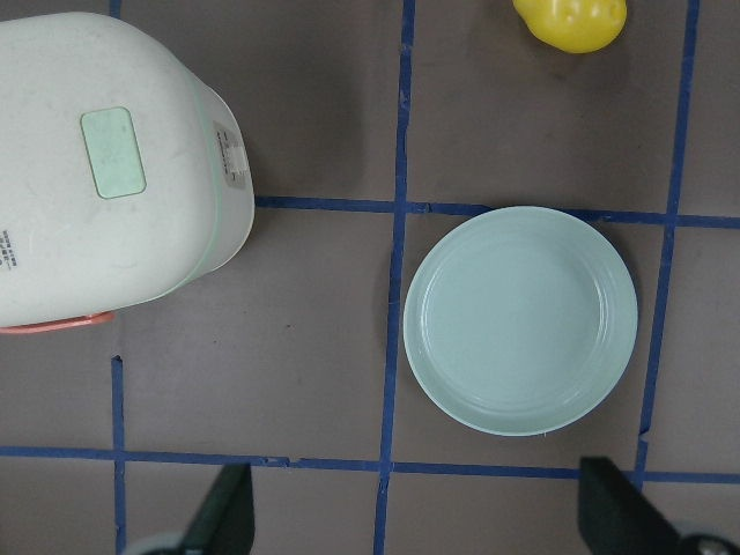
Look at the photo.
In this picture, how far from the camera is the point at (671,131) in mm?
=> About 460 millimetres
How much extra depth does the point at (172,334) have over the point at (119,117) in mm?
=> About 206 millimetres
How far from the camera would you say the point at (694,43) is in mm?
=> About 450 millimetres
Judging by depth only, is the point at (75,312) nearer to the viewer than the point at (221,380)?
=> Yes
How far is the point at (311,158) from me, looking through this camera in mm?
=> About 461 millimetres
